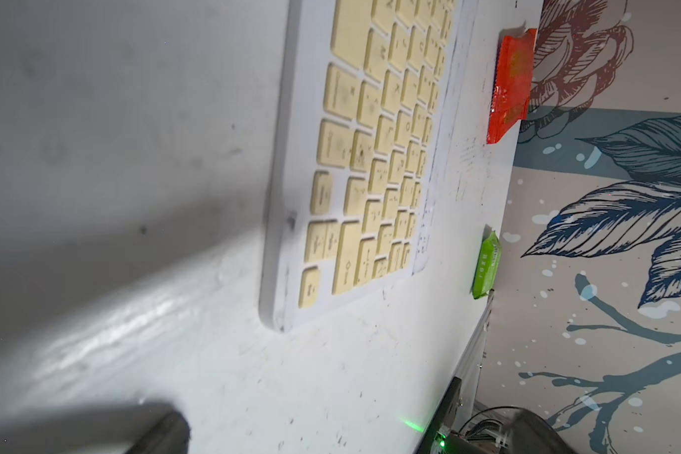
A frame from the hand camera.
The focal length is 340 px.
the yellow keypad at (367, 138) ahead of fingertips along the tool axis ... 8.1 centimeters
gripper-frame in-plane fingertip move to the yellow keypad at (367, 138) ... right by 0.9 centimeters / up by 5.8 centimeters
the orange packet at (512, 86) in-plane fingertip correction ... right by 15.5 centimeters / up by 6.2 centimeters
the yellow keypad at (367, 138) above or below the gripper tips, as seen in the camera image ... above
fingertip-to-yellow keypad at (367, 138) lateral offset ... right by 0.9 centimeters
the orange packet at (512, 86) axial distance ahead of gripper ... 27.3 centimeters
